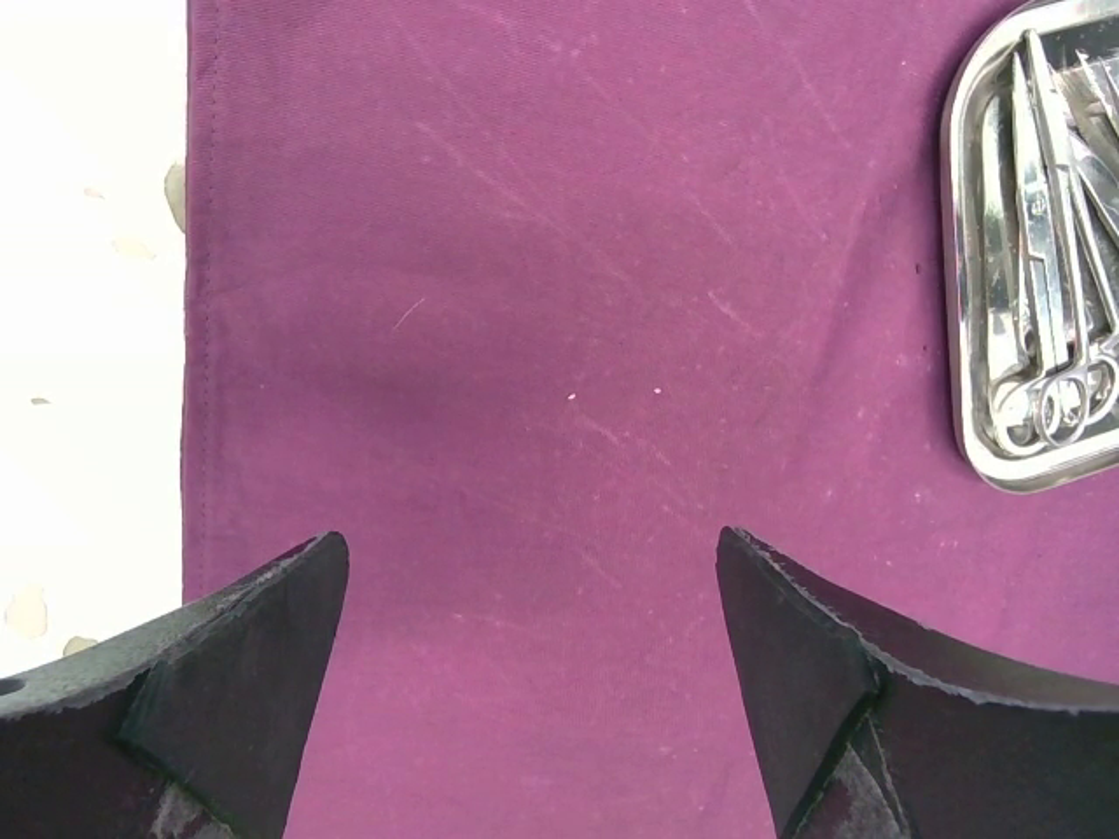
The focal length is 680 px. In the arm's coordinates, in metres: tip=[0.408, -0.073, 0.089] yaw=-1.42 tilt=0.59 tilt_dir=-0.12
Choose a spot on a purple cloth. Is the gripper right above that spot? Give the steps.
Purple cloth: at (565, 284)
Where the gripper would land: (503, 442)
Offset right in the picture ≈ 0.020 m
Offset up in the picture ≈ 0.049 m
Picture right, in the arm's axes = (cos(yaw), sin(yaw)) = (cos(-1.42), sin(-1.42)) = (0.150, -0.989)
Picture up, in the arm's axes = (-sin(yaw), cos(yaw)) = (0.989, 0.150)
Move = offset right × picture right + offset up × picture up = 0.020 × (0.150, -0.989) + 0.049 × (0.989, 0.150) = (0.051, -0.012) m
Goal = tip + move = (0.408, -0.073) + (0.051, -0.012) = (0.459, -0.085) m
Length of the move = √(0.051² + (-0.012)²) = 0.052 m
Lined up (within 0.02 m)? 0.052 ≥ 0.02, so no
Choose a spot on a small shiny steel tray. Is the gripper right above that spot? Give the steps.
Small shiny steel tray: at (1032, 114)
Where the gripper would land: (503, 442)
Offset right in the picture ≈ 0.170 m
Offset up in the picture ≈ 0.102 m
Picture right, in the arm's axes = (cos(yaw), sin(yaw)) = (cos(-1.42), sin(-1.42)) = (0.150, -0.989)
Picture up, in the arm's axes = (-sin(yaw), cos(yaw)) = (0.989, 0.150)
Move = offset right × picture right + offset up × picture up = 0.170 × (0.150, -0.989) + 0.102 × (0.989, 0.150) = (0.126, -0.153) m
Goal = tip + move = (0.408, -0.073) + (0.126, -0.153) = (0.534, -0.226) m
Length of the move = √(0.126² + (-0.153)²) = 0.198 m
Lined up (within 0.02 m)? 0.198 ≥ 0.02, so no
